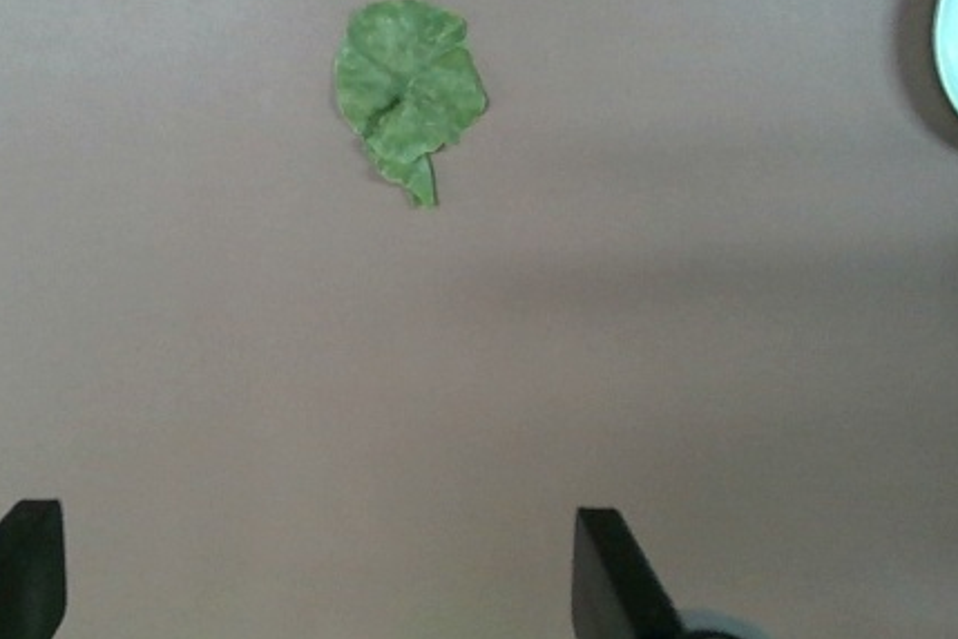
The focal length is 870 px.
Can I get the width of the lettuce seen at <409, 90> in cm? Leave out the unit.
Answer: 10.7
